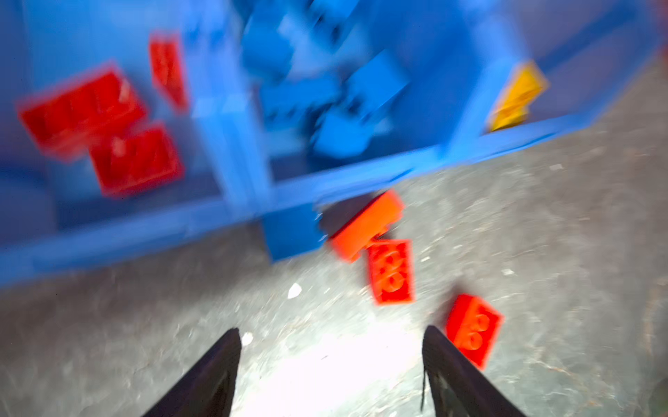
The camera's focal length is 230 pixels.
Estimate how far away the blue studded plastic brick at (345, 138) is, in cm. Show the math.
Physical size ≈ 4.4 cm
Edge pixels: (315, 126), (367, 147)
Apparent size = sqrt((367 - 315)^2 + (147 - 126)^2) = 56 px
Depth = focal length * physical size / apparent size = 230 * 4.4 / 56 = 18.1 cm
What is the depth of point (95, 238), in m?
0.13
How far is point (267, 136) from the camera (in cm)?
20.7
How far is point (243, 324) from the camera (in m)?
0.18
